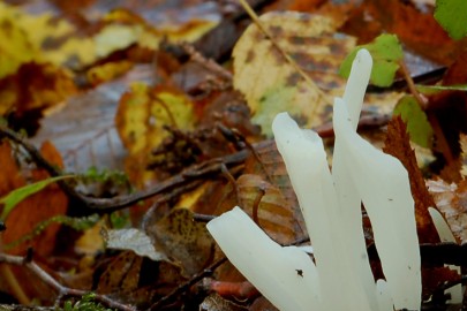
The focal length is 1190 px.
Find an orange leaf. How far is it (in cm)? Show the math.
Pixel: (415, 177)
Edge pixels: (392, 119), (434, 242)
Span in the image = √((434 − 392)² + (242 − 119)²) = 130 px
Real span ≈ 2.4 cm
Depth = focal length × real span / span in the image = 1190 × 2.4 / 130 = 22.0 cm
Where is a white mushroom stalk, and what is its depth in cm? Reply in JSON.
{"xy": [339, 247], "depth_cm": 18.7}
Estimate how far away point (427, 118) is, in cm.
29.2
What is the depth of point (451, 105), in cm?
30.0
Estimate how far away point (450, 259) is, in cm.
20.2
